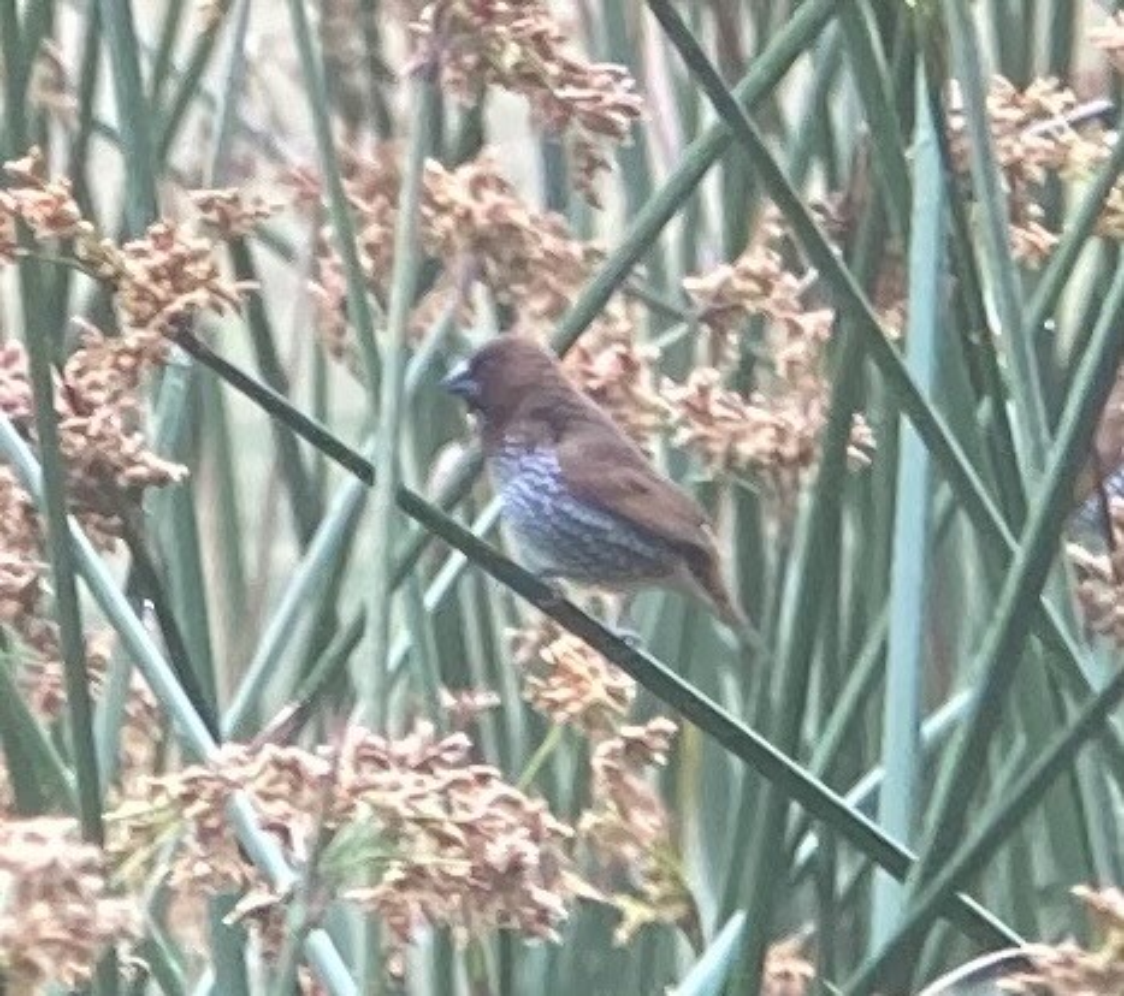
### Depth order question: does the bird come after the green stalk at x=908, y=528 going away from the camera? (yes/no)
yes

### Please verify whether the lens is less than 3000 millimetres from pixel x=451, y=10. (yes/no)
yes

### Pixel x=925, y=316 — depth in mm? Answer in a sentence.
Pixel x=925, y=316 is at a depth of 1127 millimetres.

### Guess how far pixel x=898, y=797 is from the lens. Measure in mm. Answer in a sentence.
Pixel x=898, y=797 is at a depth of 1086 millimetres.

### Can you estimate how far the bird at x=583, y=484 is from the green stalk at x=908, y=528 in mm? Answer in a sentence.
The straight-line distance between the green stalk at x=908, y=528 and the bird at x=583, y=484 is 266 millimetres.

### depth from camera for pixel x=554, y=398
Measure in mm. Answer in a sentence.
The distance between the lens and pixel x=554, y=398 is 1351 millimetres.

